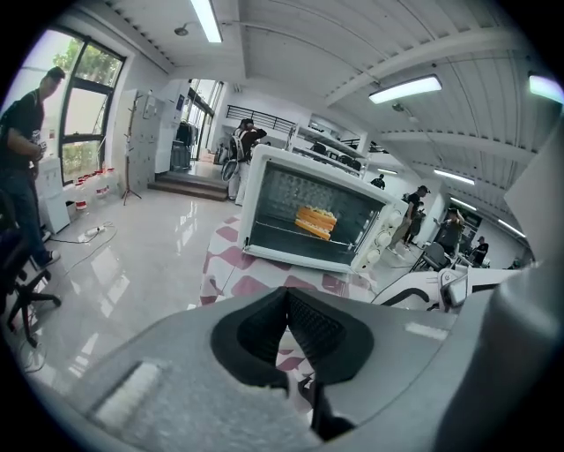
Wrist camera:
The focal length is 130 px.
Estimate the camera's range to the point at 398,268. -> approx. 6.9 ft
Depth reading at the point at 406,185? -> approx. 13.0 ft
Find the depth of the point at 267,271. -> approx. 1.0 ft
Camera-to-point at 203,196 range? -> approx. 8.0 ft
